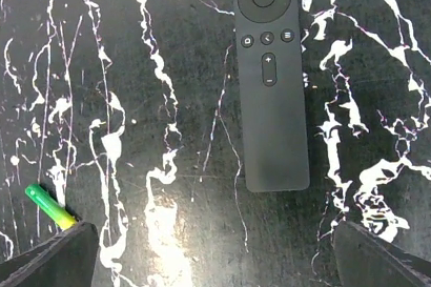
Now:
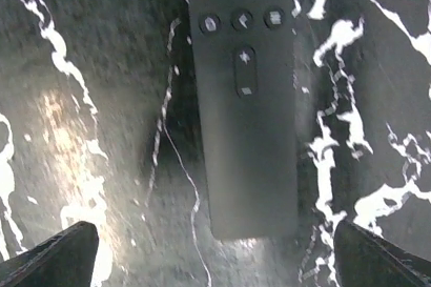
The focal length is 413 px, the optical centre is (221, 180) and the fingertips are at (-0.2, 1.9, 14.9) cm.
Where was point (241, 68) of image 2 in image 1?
[266, 67]
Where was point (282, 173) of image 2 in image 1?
[295, 140]
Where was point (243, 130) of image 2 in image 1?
[268, 110]
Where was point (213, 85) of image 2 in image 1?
[249, 79]
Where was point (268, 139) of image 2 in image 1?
[285, 116]
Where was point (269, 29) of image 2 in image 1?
[284, 42]
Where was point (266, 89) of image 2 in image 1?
[283, 81]
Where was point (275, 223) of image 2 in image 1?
[291, 178]
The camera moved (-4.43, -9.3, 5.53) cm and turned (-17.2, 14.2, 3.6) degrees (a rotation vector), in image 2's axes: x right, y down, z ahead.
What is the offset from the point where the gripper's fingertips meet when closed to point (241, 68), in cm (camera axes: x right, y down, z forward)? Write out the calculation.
Same point in image 1: (266, 67)
Lens distortion: small
Corrected for the turn = (266, 67) rotated by (17.2, -14.2, -3.6) degrees = (149, -85)
Parallax in y = -85 - 68 = -153 px
Pixels from centre = -85 - 180 = -265 px
Depth = (focal length · move down - pixels from centre · move ahead) / parallax = (413 · (-9.3) - (-265) · 5.53) / (-153) = (-3840.9 - (-1465.45)) / (-153) = -2375.45 / (-153) = 15.5 cm
Right of the camera = (x - centre x) · depth / focal length = (241 - 221) · 15.5 / 413 = 0.8 cm
Down from the camera = (y - centre y) · depth / focal length = (68 - 180) · 15.5 / 413 = -4.2 cm
Offset = (right, down, depth) - fingertips = (0.8, -4.2, 15.5) - (-0.2, 1.9, 14.9) = (1.0, -6.1, 0.6) cm
Between the fingers? no
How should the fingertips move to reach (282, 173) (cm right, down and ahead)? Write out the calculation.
Same point in image 1: (295, 140)
Lens distortion: small
Corrected for the turn = (295, 140) rotated by (17.2, -14.2, -3.6) degrees = (186, 6)
Parallax in y = 6 - 173 = -167 px
Pixels from centre = 6 - 180 = -174 px
Depth = (focal length · move down - pixels from centre · move ahead) / parallax = (413 · (-9.3) - (-174) · 5.53) / (-167) = (-3840.9 - (-962.22)) / (-167) = -2878.68 / (-167) = 17.2 cm
Right of the camera = (x - centre x) · depth / focal length = (282 - 221) · 17.2 / 413 = 2.5 cm
Down from the camera = (y - centre y) · depth / focal length = (173 - 180) · 17.2 / 413 = -0.3 cm
Offset = (right, down, depth) - fingertips = (2.5, -0.3, 17.2) - (-0.2, 1.9, 14.9) = (2.7, -2.2, 2.3) cm
Between the fingers? no
